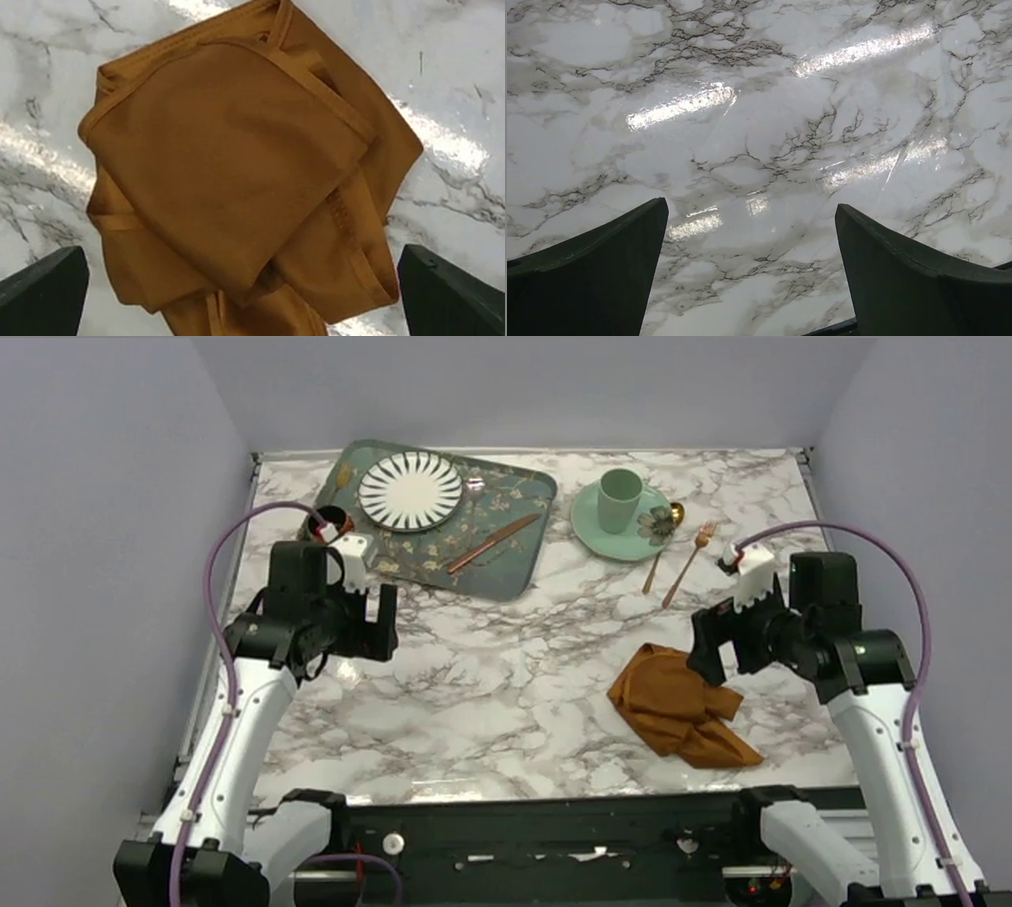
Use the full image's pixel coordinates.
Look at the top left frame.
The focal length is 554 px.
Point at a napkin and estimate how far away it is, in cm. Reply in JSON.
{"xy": [245, 183], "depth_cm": 27.9}
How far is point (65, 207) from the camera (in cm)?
33.8
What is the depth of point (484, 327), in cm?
9.3
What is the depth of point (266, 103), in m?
0.28
